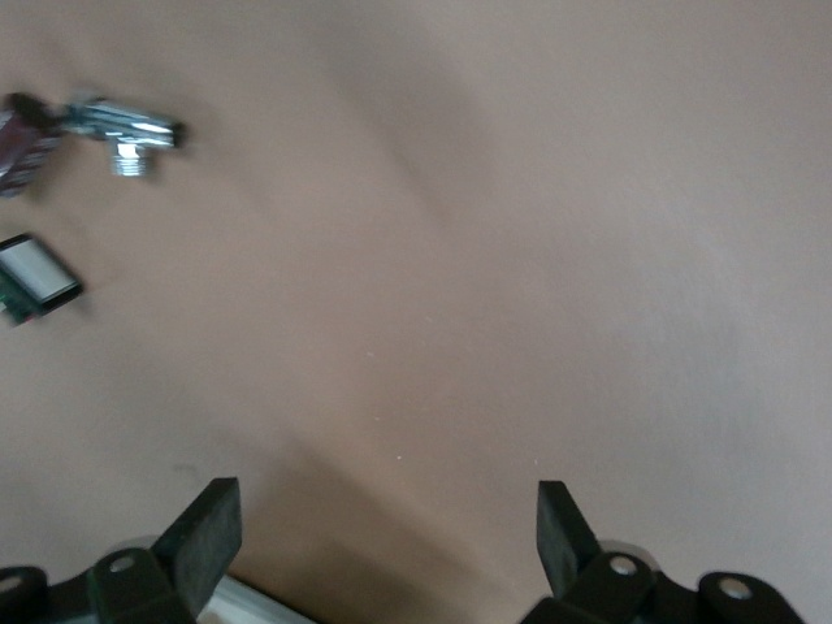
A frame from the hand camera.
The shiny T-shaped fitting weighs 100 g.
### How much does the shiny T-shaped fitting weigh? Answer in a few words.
100 g

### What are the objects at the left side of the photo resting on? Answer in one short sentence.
They are resting on a plain, pale beige surface.

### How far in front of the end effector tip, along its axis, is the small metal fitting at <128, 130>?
0.121 metres ahead.

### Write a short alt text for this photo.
Open black gripper over a mostly bare beige surface

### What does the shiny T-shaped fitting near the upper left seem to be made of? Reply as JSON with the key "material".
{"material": "metal"}

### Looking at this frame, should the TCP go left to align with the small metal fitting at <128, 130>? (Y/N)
Y.

